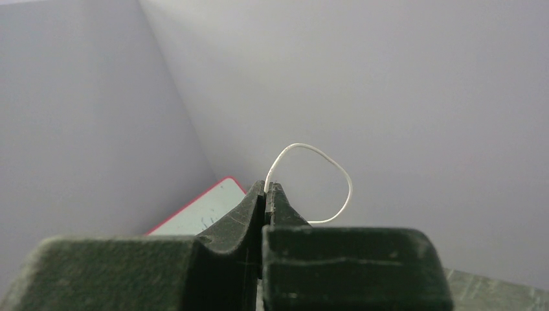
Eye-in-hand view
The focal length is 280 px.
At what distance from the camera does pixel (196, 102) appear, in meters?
0.949 m
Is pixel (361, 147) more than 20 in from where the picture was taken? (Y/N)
Y
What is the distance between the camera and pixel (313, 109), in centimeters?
73.4 cm
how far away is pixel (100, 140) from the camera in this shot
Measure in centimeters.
75.0 cm
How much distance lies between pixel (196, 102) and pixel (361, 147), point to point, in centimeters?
56.6 cm
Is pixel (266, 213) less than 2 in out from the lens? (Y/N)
N
